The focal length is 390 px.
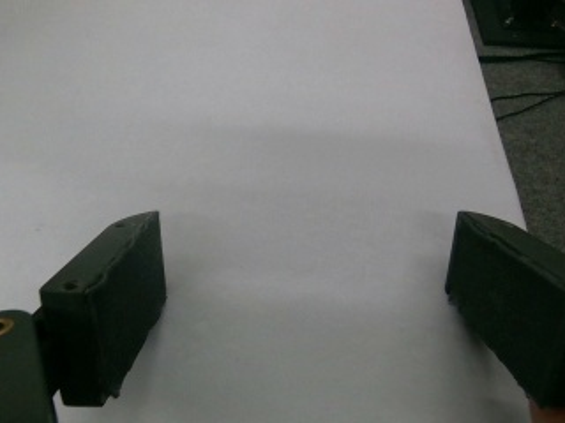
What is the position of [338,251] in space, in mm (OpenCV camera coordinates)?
(16, 11, 111)

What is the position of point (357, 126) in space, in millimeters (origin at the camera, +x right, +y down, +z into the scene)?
(26, -30, 134)

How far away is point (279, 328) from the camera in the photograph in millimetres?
100

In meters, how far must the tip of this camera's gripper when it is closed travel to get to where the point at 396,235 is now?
0.03

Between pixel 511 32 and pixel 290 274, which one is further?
pixel 511 32

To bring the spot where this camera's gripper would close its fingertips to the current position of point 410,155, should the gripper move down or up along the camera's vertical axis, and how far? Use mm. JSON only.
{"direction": "up", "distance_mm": 25}

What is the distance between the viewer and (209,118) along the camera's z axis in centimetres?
13.3

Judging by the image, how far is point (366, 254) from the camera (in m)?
0.11

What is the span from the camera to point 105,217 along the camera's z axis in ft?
0.37

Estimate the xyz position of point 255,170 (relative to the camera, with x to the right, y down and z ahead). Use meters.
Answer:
(-0.009, -0.013, 0.124)

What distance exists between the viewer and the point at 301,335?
0.325 feet

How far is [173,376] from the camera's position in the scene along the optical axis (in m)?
0.09

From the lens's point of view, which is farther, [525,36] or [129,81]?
[525,36]

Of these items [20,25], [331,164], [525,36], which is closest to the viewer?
[331,164]

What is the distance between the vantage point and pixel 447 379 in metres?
0.10

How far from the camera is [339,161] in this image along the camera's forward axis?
0.415 ft

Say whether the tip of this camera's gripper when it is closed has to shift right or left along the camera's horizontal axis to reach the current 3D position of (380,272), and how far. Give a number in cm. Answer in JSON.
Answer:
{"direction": "right", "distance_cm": 2.1}

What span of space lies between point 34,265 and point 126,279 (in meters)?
0.05

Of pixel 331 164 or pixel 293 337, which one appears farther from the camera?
pixel 331 164

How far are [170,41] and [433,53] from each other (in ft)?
0.34

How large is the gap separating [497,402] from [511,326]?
0.02 metres

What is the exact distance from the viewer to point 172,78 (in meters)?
0.14

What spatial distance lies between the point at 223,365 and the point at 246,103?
3.47 inches

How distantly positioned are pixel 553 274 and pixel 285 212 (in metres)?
0.07

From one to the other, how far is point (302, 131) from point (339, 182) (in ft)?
0.08

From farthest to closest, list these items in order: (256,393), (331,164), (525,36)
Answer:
(525,36), (331,164), (256,393)

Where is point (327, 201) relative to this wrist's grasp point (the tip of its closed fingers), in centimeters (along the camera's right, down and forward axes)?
(0.7, -0.9, 0.6)
